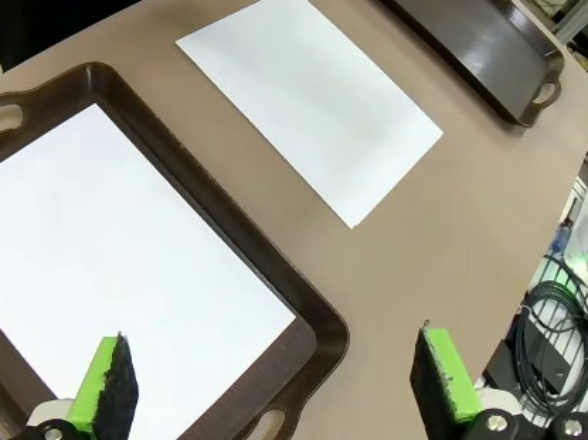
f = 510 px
Q: Work out how far pixel (x=561, y=177) is from the camera's viewpoint.
A: 73.5 cm.
Q: So how far away from us is pixel (x=554, y=432) in this picture?
A: Around 9.0 cm.
Q: How far back from the lens is pixel (x=99, y=71)?
A: 48.1 cm or so.
Q: I need to know which of pixel (x=163, y=106) and pixel (x=529, y=4) is farther from the camera.
A: The more distant is pixel (x=529, y=4).
